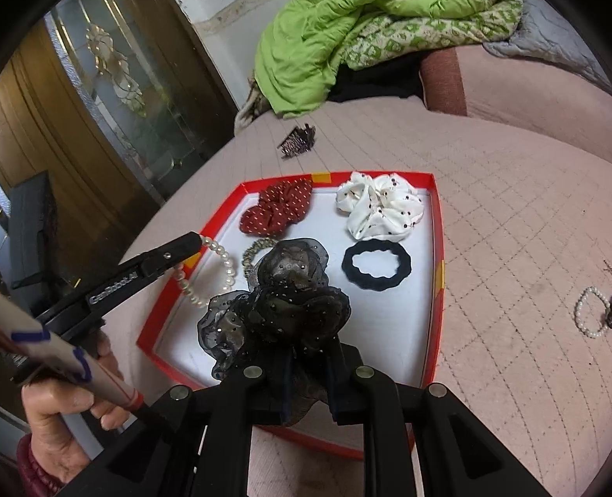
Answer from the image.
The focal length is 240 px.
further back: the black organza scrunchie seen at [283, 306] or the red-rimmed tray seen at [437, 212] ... the red-rimmed tray
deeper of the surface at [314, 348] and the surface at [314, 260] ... the surface at [314, 260]
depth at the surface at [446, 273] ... 17.8 cm
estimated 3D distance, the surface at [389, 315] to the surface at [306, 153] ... 32.9 cm
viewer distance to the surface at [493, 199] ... 20.9 cm
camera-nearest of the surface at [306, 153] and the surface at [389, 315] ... the surface at [389, 315]
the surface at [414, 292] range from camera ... 17.1 cm
